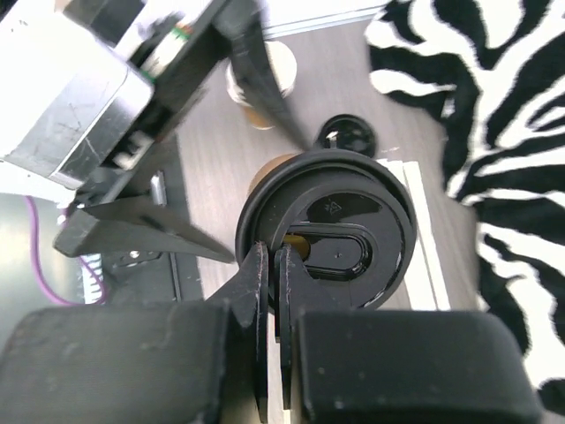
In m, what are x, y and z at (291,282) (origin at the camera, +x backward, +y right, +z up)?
(-0.100, 0.002, -0.020)

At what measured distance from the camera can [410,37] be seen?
0.50 meters

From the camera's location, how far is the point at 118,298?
498 millimetres

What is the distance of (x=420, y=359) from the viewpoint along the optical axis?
3.1 cm

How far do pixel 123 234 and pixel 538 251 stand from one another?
1.405 feet

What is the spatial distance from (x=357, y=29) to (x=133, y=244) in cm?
56.6

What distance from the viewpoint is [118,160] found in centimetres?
18.7

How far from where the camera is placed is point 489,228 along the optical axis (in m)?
0.44

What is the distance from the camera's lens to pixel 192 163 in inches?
21.41

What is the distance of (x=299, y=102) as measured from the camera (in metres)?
0.56

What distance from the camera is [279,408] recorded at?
0.47m

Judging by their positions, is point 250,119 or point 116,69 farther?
point 250,119

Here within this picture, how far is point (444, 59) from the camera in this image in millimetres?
466

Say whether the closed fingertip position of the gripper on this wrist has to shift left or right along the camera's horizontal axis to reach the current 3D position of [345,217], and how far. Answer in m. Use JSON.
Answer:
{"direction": "right", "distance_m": 0.030}

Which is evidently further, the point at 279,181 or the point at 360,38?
the point at 360,38

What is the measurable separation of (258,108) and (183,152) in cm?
36.4

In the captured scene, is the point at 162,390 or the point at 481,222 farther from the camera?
the point at 481,222

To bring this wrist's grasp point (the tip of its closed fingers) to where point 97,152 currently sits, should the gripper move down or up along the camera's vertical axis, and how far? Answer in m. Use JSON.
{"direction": "up", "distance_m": 0.036}

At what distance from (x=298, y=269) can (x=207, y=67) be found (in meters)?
0.12

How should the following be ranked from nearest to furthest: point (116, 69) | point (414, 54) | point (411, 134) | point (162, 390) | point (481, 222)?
point (162, 390), point (116, 69), point (481, 222), point (414, 54), point (411, 134)

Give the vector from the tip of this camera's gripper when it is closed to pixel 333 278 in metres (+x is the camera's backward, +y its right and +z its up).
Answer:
(-0.012, 0.026, -0.013)

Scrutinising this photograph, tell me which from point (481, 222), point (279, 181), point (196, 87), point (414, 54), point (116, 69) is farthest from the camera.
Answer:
point (414, 54)

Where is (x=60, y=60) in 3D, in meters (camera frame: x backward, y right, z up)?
(-0.087, -0.057, 0.038)

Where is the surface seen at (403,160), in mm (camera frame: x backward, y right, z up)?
(-540, 188, 80)

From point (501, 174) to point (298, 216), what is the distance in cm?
37.8

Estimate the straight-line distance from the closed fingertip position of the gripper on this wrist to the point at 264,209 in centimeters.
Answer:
2.0

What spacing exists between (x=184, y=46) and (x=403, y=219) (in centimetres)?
12.1
